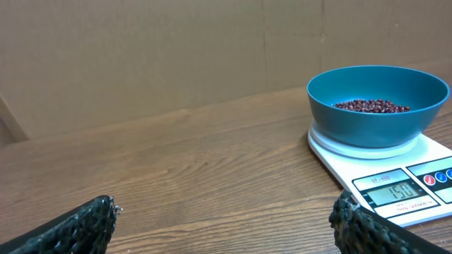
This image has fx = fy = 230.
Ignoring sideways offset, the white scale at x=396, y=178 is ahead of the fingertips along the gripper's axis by 0.150 meters.
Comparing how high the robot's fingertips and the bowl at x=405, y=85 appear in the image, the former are lower.
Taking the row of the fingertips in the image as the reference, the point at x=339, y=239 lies below it.
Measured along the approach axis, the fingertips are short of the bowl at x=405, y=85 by 0.269 meters.
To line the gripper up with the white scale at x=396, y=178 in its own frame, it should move 0.206 meters to the right and 0.105 meters down.
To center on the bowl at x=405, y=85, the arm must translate right.
